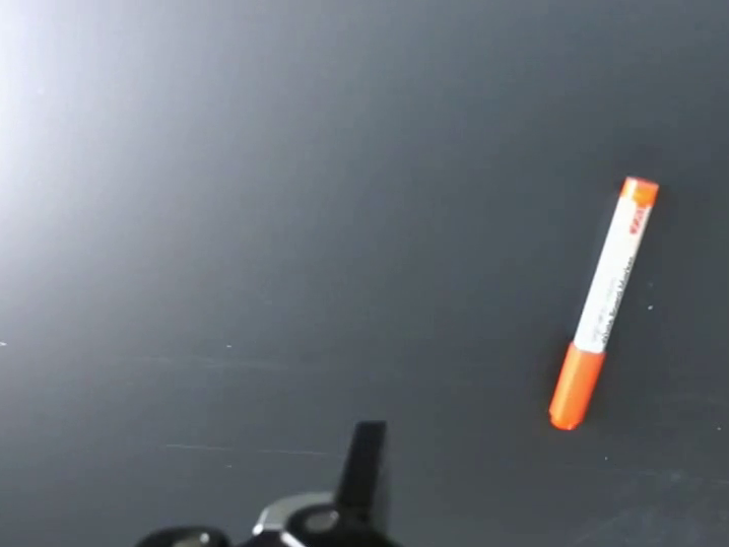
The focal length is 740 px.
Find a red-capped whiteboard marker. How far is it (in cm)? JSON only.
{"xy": [606, 293], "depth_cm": 38.6}
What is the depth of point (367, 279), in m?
0.408
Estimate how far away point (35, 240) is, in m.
0.417
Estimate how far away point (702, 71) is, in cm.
35.0
